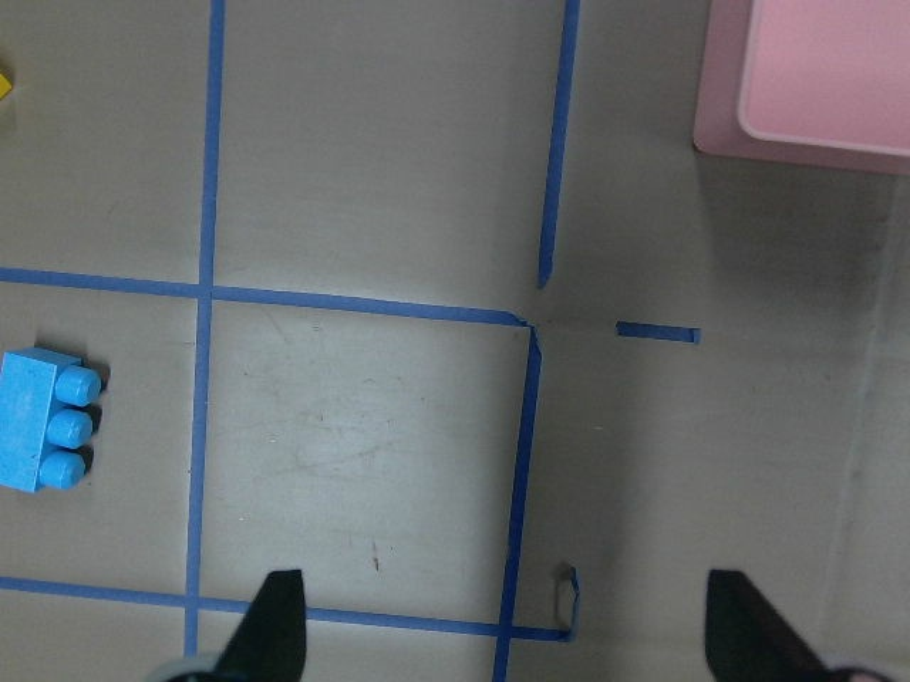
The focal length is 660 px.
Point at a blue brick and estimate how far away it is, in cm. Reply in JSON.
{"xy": [46, 384], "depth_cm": 45.1}
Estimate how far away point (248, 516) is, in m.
0.493
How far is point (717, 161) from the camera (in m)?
0.456
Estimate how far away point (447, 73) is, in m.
0.452
